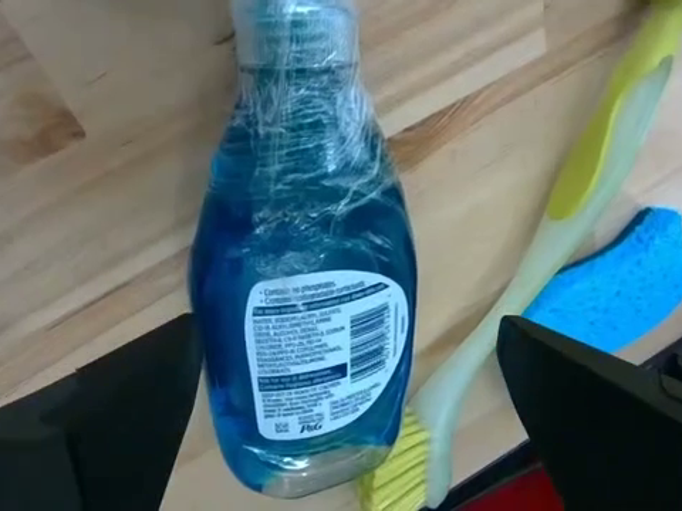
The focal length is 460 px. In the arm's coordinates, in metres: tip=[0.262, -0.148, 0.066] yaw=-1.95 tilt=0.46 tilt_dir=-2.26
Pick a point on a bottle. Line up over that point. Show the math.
Bottle: at (303, 307)
Going straight down, the gripper lands at: (321, 295)
Error right in the image ≈ -0.006 m
Error up in the image ≈ -0.002 m
Image right, in the arm's axes = (cos(yaw), sin(yaw)) = (cos(-1.95), sin(-1.95)) = (-0.370, -0.929)
Image up, in the arm's axes = (-sin(yaw), cos(yaw)) = (0.929, -0.370)
Move = error right * image right + error up * image up = -0.006 * (-0.370, -0.929) + (-0.002) * (0.929, -0.370) = (0.000, 0.006) m
New position = tip + move = (0.262, -0.148) + (0.000, 0.006) = (0.262, -0.142) m
Length of the move = sqrt(0.000^2 + 0.006^2) = 0.006 m
Lined up before moving (within 0.02 m)? 0.006 < 0.02, so yes
